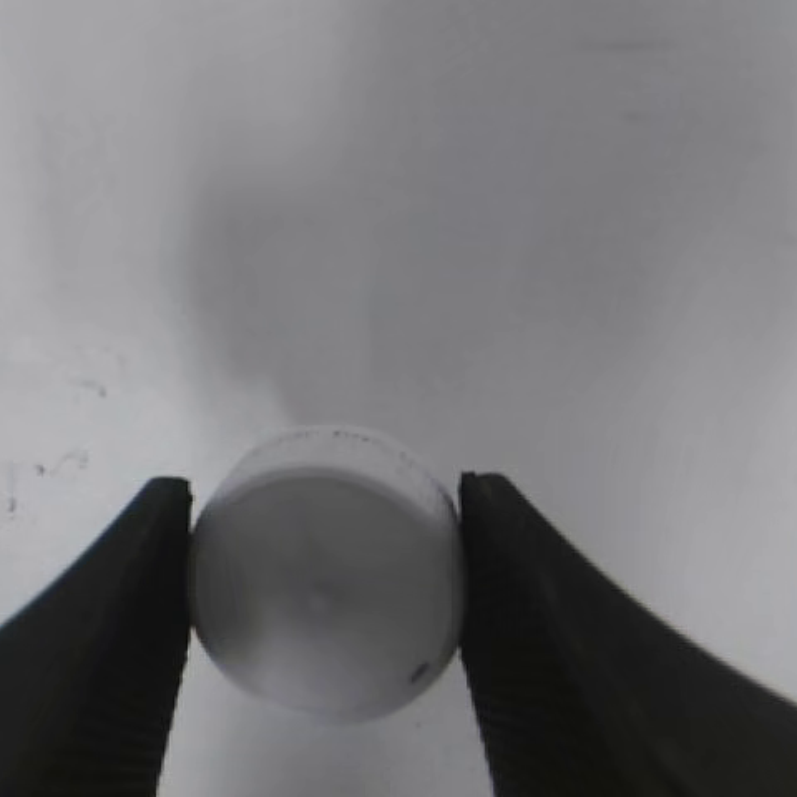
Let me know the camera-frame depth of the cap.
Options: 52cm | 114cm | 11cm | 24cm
11cm
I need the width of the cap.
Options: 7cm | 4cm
4cm
